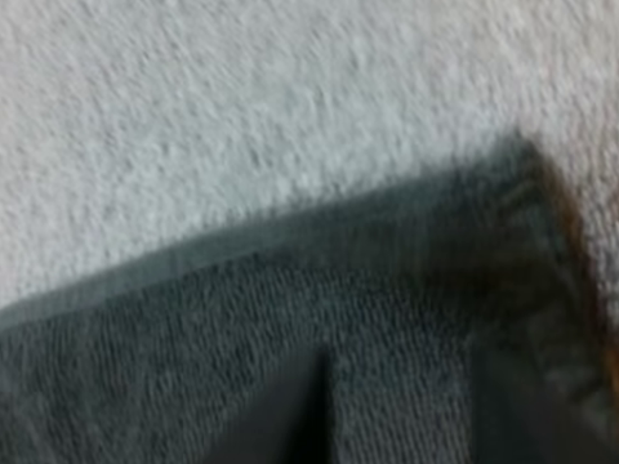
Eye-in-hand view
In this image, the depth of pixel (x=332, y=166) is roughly 7.5 in.
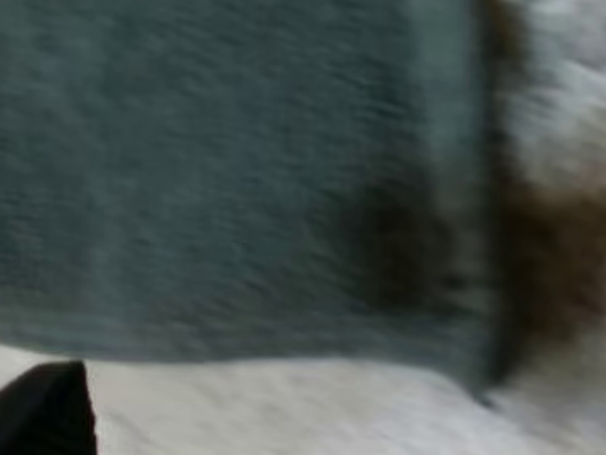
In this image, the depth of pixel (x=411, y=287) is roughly 6.4 in.
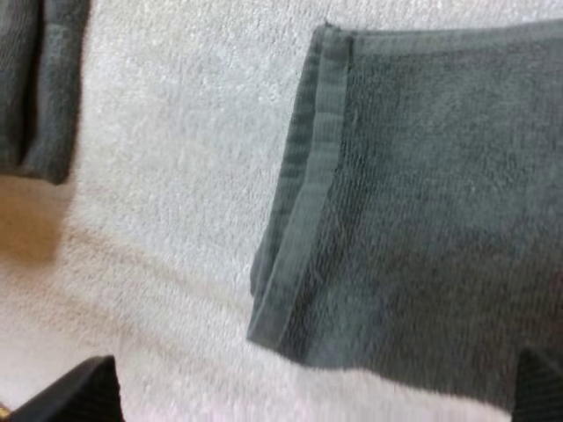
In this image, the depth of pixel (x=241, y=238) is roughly 11.8 in.
